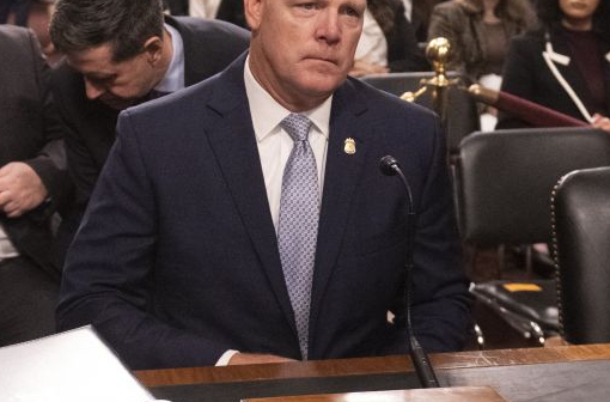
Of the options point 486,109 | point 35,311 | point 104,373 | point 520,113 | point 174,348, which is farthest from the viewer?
point 486,109

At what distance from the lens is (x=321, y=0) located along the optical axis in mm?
2106

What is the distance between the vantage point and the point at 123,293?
2185 millimetres

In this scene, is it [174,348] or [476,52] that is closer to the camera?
[174,348]

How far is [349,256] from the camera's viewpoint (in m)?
2.15

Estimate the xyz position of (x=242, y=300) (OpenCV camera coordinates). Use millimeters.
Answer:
(-97, 155, 2156)

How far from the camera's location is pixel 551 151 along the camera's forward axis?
3326 millimetres

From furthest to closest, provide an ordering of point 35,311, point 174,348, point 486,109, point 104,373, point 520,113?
point 486,109
point 520,113
point 35,311
point 174,348
point 104,373

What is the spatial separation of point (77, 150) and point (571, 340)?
4.93ft

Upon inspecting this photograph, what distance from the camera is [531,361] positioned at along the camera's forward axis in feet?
5.95

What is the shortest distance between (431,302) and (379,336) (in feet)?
0.33

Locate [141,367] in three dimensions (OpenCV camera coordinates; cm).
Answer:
(-24, 25, 206)

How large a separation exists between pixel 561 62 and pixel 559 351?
9.28ft

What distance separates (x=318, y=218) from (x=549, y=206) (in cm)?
131

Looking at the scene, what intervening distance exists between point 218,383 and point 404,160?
631 mm

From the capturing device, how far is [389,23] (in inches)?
229

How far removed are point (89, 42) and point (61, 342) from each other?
4.62 feet

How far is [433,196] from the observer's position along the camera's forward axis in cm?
224

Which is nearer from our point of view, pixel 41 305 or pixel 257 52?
pixel 257 52

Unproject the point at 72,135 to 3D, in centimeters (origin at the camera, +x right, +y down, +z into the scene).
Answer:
(-54, -15, 329)

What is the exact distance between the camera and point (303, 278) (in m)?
2.17

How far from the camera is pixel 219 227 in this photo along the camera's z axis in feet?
7.07

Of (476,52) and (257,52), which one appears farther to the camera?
(476,52)
